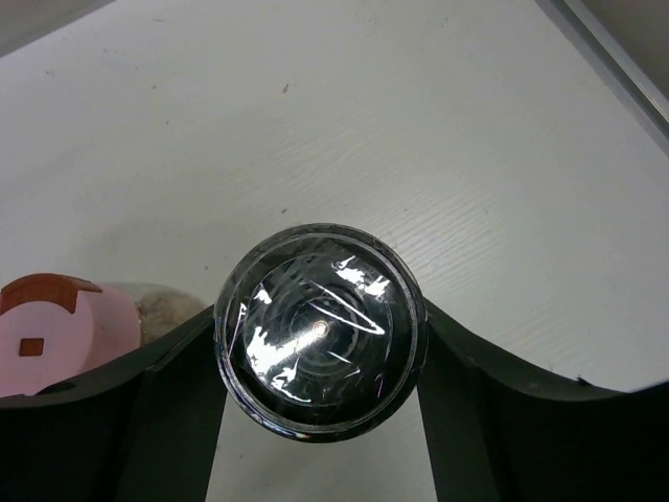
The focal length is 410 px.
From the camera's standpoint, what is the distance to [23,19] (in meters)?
0.317

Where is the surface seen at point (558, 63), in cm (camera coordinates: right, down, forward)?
(15.5, -13.3, 28.3)

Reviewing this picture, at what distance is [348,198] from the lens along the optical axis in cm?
26.7

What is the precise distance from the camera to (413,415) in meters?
0.234

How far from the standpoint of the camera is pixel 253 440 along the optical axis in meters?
0.236

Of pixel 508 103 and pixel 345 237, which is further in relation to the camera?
pixel 508 103

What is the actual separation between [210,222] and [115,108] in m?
0.117

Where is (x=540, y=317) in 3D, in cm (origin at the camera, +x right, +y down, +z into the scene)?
(12.2, 3.7, 24.3)

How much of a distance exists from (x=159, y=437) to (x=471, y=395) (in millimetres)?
64

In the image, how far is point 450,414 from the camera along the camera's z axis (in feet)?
0.312

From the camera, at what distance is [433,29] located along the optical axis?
0.965 ft

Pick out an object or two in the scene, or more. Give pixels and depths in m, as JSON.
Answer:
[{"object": "black-capped bottle", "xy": [319, 329], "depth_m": 0.107}]

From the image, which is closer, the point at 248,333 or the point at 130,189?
the point at 248,333

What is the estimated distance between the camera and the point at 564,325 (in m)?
0.241

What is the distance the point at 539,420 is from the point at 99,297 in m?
0.157

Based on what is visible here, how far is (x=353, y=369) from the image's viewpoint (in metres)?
0.105

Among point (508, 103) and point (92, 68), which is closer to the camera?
point (508, 103)

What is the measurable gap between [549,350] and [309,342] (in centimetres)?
18.9
